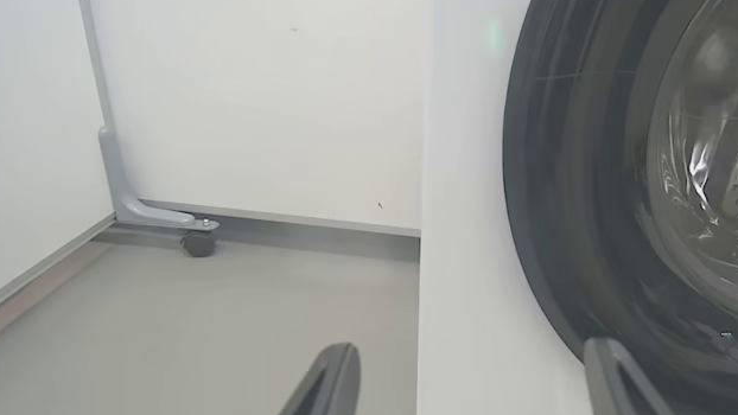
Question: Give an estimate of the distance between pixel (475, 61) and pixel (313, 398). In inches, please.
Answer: 10.8 inches

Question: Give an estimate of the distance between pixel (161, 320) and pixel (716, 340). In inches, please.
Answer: 30.9 inches

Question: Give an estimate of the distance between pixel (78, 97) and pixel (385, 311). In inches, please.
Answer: 22.3 inches

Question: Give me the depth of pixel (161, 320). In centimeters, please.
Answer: 92.2 centimeters

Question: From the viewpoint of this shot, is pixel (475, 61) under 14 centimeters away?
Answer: no

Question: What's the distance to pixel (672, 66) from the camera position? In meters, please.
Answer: 0.329 meters

